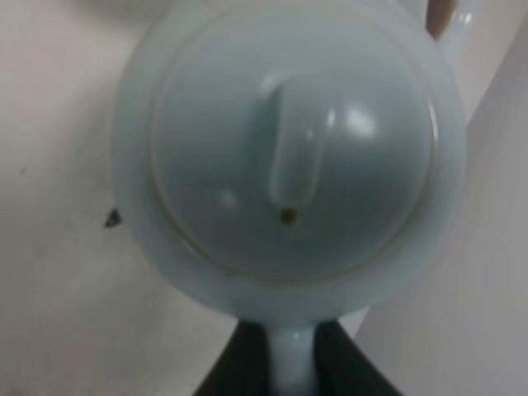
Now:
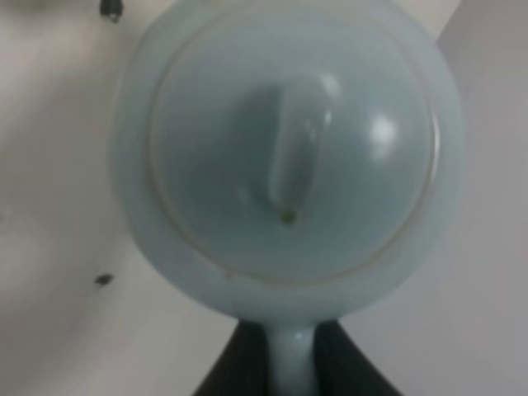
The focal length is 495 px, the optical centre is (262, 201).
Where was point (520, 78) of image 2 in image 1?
out of view
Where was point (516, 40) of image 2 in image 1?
out of view
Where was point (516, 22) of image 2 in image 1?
out of view
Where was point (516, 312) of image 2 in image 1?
out of view
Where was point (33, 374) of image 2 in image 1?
[176, 346]
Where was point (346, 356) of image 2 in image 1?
on the gripper
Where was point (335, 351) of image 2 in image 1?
on the gripper
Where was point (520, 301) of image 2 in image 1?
out of view
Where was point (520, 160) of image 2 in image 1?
out of view
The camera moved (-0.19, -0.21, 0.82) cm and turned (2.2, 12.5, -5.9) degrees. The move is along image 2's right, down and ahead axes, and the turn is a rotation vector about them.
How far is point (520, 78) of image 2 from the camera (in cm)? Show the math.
Same point in image 1: out of view, so can't triangulate
Depth ~ 48.0 cm
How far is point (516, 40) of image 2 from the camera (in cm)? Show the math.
Same point in image 1: out of view, so can't triangulate
Depth ~ 49.0 cm
